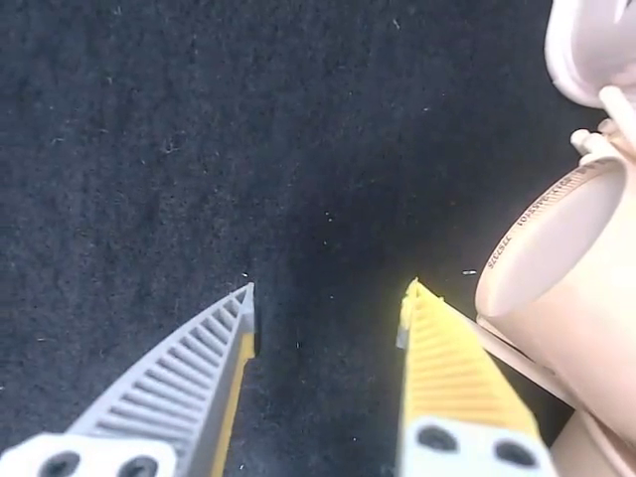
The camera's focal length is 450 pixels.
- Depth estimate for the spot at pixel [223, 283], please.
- It's 0.153 m away.
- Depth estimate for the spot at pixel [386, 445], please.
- It's 0.165 m away.
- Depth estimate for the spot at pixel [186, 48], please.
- It's 0.140 m away.
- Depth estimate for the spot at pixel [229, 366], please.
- It's 0.100 m away.
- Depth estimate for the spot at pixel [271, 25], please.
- It's 0.139 m away.
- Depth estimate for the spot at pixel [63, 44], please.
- It's 0.140 m away.
